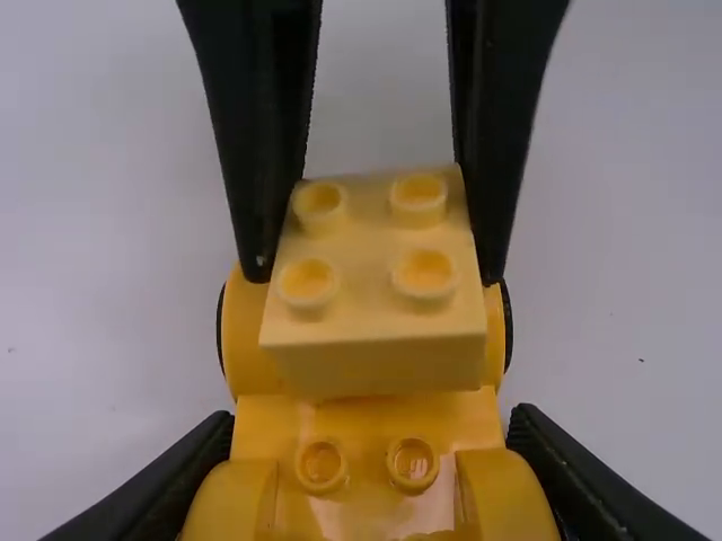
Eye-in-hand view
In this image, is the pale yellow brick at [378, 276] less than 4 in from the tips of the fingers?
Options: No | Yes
Yes
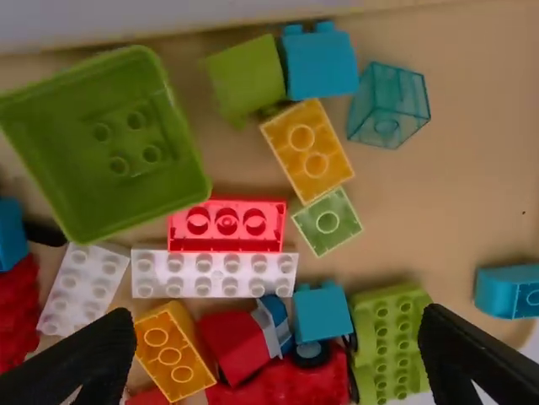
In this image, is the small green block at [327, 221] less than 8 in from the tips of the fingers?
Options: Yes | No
Yes
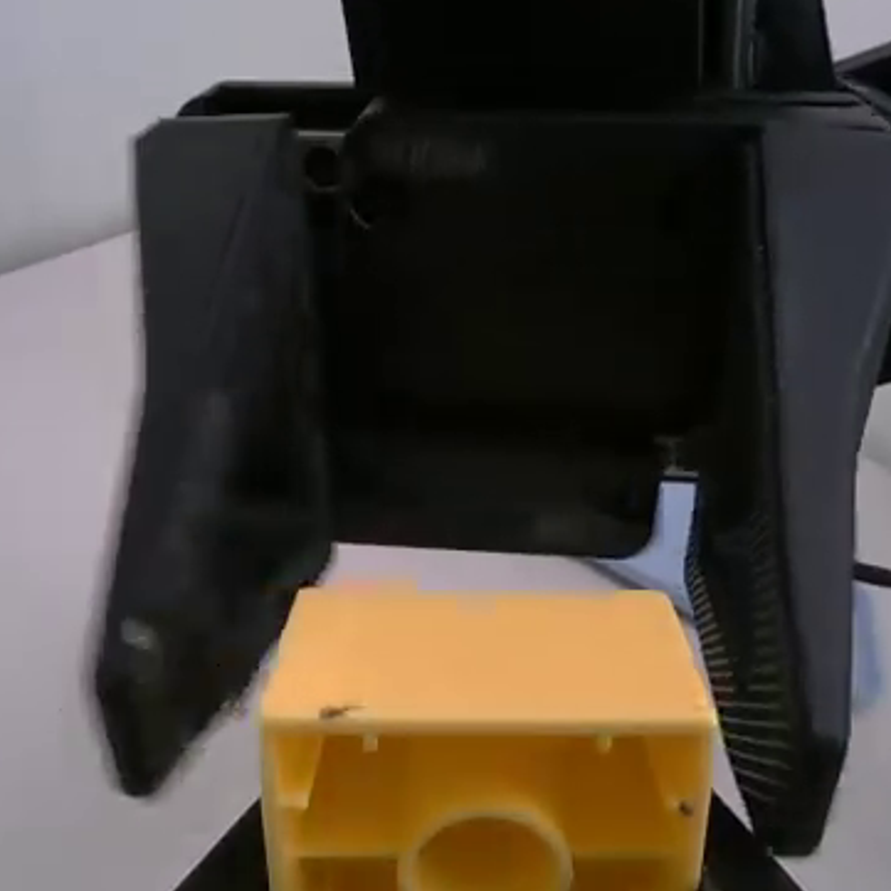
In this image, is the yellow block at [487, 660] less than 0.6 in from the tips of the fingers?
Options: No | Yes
No
